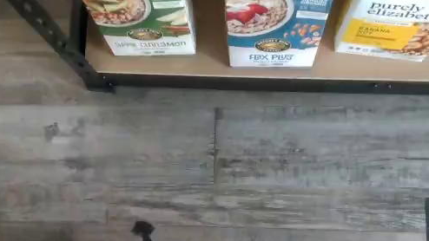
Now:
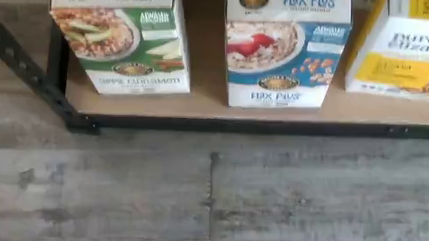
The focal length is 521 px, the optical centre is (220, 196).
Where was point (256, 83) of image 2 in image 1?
[253, 46]
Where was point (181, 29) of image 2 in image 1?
[187, 0]
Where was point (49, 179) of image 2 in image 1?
[72, 132]
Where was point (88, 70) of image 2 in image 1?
[105, 35]
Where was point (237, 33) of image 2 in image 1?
[235, 3]
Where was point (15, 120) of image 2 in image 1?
[39, 79]
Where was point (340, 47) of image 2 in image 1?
[325, 14]
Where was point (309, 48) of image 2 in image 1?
[298, 16]
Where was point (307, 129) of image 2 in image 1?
[301, 86]
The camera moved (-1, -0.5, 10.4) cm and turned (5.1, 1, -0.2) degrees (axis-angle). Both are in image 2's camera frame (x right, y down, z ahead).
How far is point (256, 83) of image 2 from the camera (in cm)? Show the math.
Match in image 1: (253, 46)
Lens distortion: small
Without the rotation = (253, 46) rotated by (-5.1, -1, 0.2) degrees = (244, 95)
Disparity in x = 244 − 256 = -12 px
Pixels from centre = 244 − 220 = 24 px
Depth = (focal length × move right − pixels from centre × move ahead) ÷ disparity = (521 × (-1) − 24 × 10.4) ÷ (-12) = (-521 − 249.6) ÷ (-12) = -770.6 ÷ (-12) = 64.2 cm
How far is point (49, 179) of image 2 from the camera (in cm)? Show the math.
Match in image 1: (72, 132)
Lens distortion: small
Without the rotation = (72, 132) rotated by (-5.1, -1, 0.2) degrees = (63, 178)
Disparity in x = 63 − 49 = 14 px
Pixels from centre = 63 − 220 = -157 px
Depth = (focal length × move right − pixels from centre × move ahead) ÷ disparity = (521 × (-1) − (-157) × 10.4) ÷ 14 = (-521 − (-1632.8)) ÷ 14 = 1111.8 ÷ 14 = 79.4 cm
